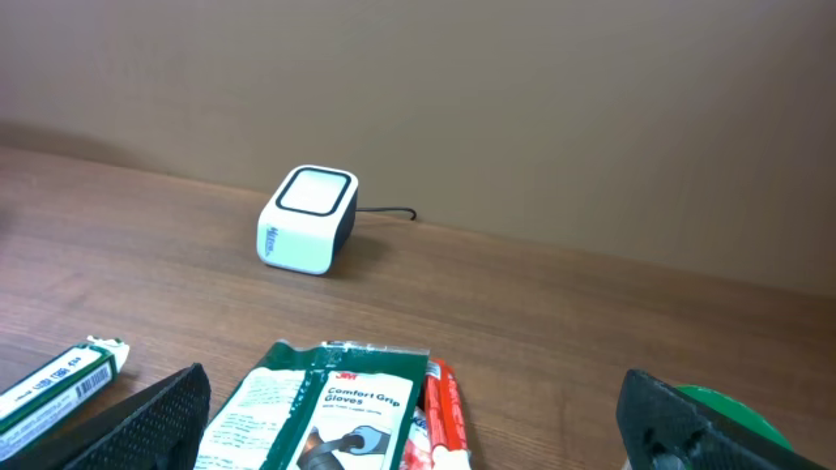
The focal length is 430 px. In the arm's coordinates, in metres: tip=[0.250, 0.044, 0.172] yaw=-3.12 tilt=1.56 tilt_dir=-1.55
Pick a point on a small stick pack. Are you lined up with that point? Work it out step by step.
Small stick pack: at (59, 376)
Spot straight below the gripper: below the picture
Error right in the picture ≈ -0.217 m
Error up in the picture ≈ 0.138 m
Picture right, in the arm's axes = (cos(yaw), sin(yaw)) = (cos(-3.12), sin(-3.12)) = (-1.000, -0.022)
Picture up, in the arm's axes = (-sin(yaw), cos(yaw)) = (0.022, -1.000)
Move = error right × picture right + error up × picture up = -0.217 × (-1.000, -0.022) + 0.138 × (0.022, -1.000) = (0.220, -0.133) m
New position = tip + move = (0.250, 0.044) + (0.220, -0.133) = (0.470, -0.089) m
Length of the move = √(0.220² + (-0.133)²) = 0.257 m
Lined up (within 0.02 m)? 0.257 ≥ 0.02, so no
